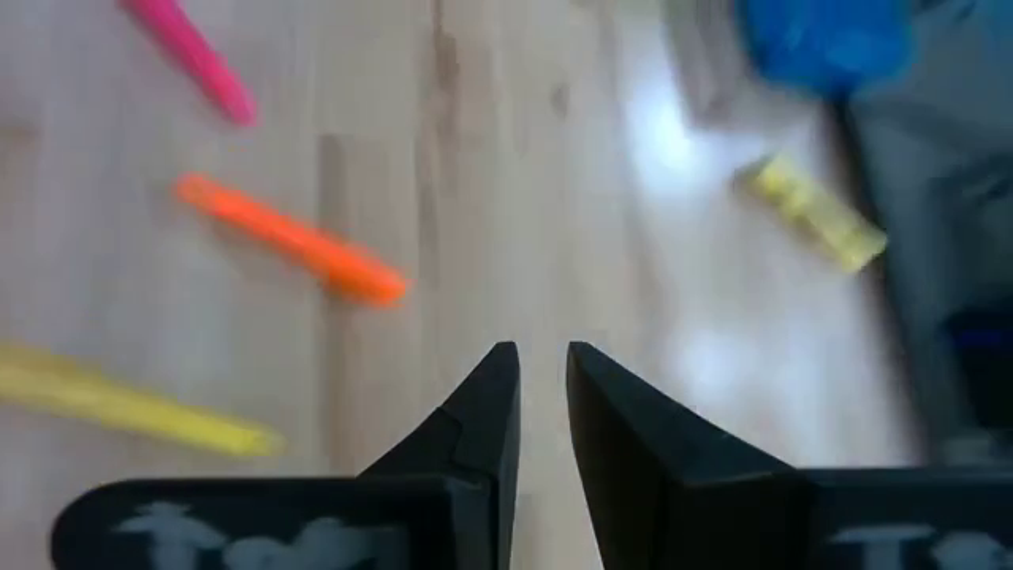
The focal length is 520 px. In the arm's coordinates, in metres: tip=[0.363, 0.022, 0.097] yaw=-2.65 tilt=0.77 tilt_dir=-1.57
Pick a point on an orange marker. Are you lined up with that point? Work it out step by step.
Orange marker: at (293, 238)
Spot straight below the gripper: (414, 401)
Error right in the image ≈ -0.052 m
Error up in the image ≈ 0.055 m
Image right, in the arm's axes = (cos(yaw), sin(yaw)) = (cos(-2.65), sin(-2.65)) = (-0.882, -0.472)
Image up, in the arm's axes = (-sin(yaw), cos(yaw)) = (0.472, -0.882)
Move = error right · image right + error up · image up = -0.052 · (-0.882, -0.472) + 0.055 · (0.472, -0.882) = (0.072, -0.024) m
Target = tip + move = (0.363, 0.022) + (0.072, -0.024) = (0.435, -0.002) m
Distance to move = √(0.072² + (-0.024)²) = 0.076 m
Lined up (within 0.02 m)? 0.076 ≥ 0.02, so no
